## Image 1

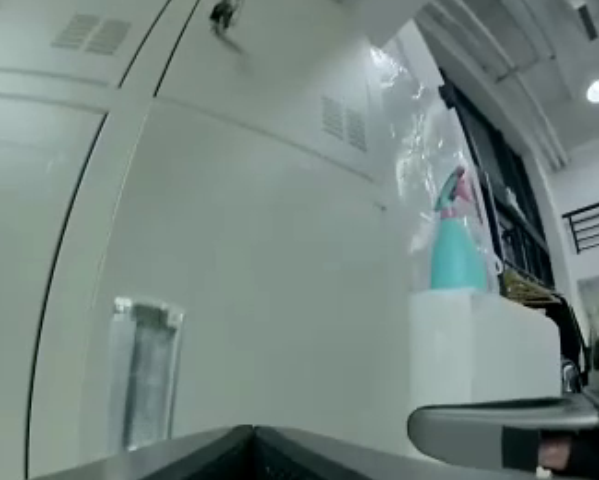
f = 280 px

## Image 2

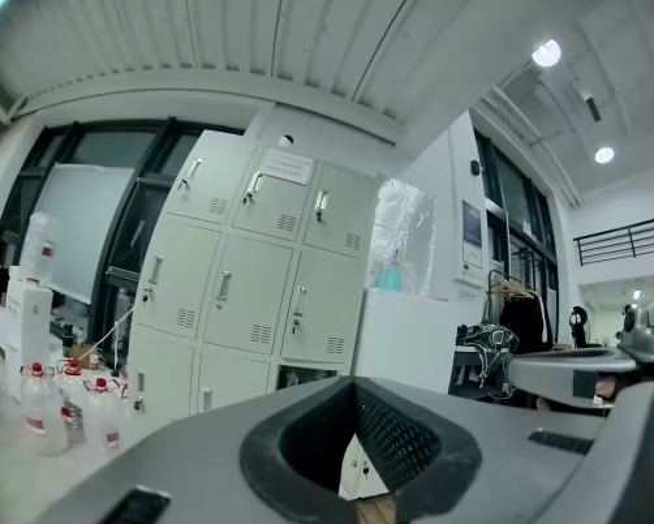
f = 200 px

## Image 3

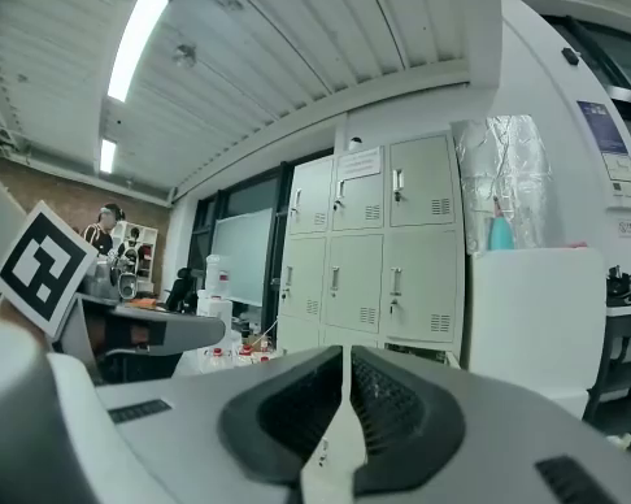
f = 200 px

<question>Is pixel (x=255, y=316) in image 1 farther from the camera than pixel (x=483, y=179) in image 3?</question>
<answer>no</answer>
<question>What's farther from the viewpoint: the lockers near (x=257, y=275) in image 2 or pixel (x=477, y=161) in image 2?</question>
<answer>pixel (x=477, y=161) in image 2</answer>
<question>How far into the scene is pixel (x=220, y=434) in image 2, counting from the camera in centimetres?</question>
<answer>roughly 4.9 cm</answer>
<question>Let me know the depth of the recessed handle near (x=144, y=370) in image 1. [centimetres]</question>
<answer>roughly 13.1 cm</answer>
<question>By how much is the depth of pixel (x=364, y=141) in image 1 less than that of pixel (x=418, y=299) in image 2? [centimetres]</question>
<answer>43.1 cm</answer>
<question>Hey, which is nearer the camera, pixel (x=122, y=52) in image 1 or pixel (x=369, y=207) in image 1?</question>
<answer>pixel (x=122, y=52) in image 1</answer>
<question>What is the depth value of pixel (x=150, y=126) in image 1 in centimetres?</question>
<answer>roughly 18.6 cm</answer>
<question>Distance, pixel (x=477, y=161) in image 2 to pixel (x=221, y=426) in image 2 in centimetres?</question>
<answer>roughly 298.1 cm</answer>
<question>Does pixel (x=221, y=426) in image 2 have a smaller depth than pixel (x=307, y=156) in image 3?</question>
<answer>yes</answer>
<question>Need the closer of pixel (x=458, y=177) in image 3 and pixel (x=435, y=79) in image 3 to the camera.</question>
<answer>pixel (x=458, y=177) in image 3</answer>
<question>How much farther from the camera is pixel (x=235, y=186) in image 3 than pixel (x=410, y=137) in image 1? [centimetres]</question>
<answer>232.4 cm</answer>
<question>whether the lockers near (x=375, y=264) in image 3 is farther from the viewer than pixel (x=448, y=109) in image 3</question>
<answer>no</answer>
